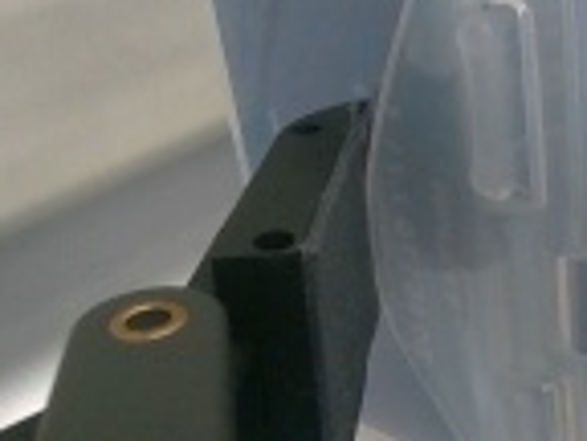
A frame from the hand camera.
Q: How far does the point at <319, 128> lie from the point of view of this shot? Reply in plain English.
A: The point at <319, 128> sits about 0.116 metres away.
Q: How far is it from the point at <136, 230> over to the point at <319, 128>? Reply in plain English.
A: Estimated: 0.200 metres.
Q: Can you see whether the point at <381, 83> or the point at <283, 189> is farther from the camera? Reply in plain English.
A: The more distant is the point at <381, 83>.
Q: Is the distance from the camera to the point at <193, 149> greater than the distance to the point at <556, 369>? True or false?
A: true
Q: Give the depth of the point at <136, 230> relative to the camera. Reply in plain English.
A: About 0.309 metres from the camera.
